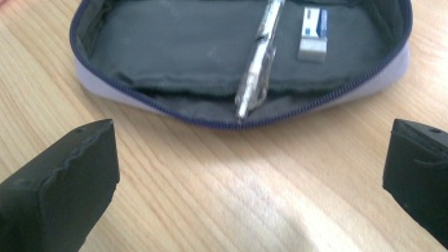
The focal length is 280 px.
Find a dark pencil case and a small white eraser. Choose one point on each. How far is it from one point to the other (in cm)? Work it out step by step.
Dark pencil case: at (168, 17), depth ≈ 20.8 cm
Small white eraser: at (311, 51), depth ≈ 18.2 cm
Difference across the image ≈ 10.3 cm
Depth difference = 20.8 - 18.2 = 2.6 cm
Total distance = √(difference across the image² + depth difference²) = √(10.3² + 2.6²) = 10.6 cm
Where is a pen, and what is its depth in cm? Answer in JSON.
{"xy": [251, 93], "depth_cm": 15.8}
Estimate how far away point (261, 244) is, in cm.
14.0
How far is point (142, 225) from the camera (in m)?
0.14
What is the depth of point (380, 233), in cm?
14.3
